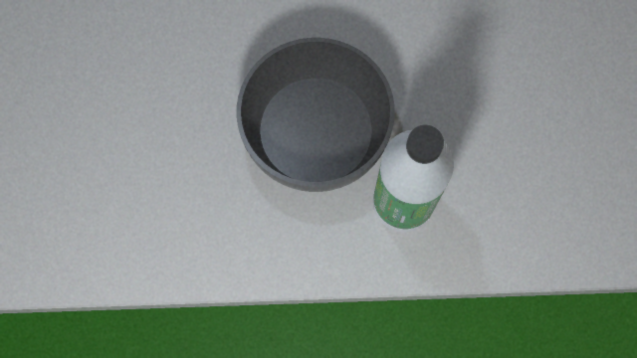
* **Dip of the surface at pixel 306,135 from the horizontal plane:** 0 degrees
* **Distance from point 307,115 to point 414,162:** 22.5 centimeters
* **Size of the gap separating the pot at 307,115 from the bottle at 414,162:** 0.9 centimeters
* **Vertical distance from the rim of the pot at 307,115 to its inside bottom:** 6.0 centimeters
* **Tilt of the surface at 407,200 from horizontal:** 89 degrees
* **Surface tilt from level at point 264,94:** 65 degrees
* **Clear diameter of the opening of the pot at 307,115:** 14.9 centimeters
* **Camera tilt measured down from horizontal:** 74 degrees
